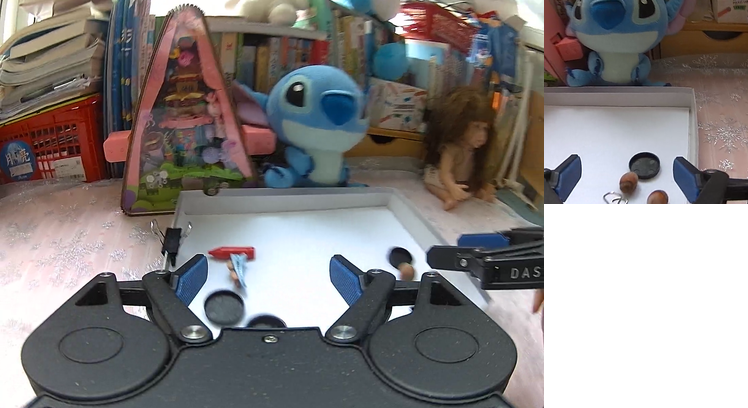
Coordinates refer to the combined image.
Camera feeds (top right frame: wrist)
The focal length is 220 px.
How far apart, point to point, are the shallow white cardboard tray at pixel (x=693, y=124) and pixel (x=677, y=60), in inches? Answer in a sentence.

Pixel (x=677, y=60) lies at a distance from the shallow white cardboard tray at pixel (x=693, y=124) of about 6.6 inches.

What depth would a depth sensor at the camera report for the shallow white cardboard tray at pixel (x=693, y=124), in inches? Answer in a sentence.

From the viewpoint of this photo, the shallow white cardboard tray at pixel (x=693, y=124) is 10.0 inches away.

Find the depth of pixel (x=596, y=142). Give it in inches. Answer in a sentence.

The estimated depth of pixel (x=596, y=142) from the camera is 10.7 inches.

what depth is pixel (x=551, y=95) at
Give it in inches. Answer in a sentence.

From where the picture was taken, pixel (x=551, y=95) is about 13.3 inches away.

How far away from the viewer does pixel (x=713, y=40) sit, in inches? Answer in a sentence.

The camera sees pixel (x=713, y=40) at a depth of 14.9 inches.

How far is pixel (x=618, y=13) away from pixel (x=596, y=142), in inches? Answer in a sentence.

The real-world distance between pixel (x=618, y=13) and pixel (x=596, y=142) is approximately 6.5 inches.

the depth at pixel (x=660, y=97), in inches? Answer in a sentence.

The distance from the camera to pixel (x=660, y=97) is 12.1 inches.

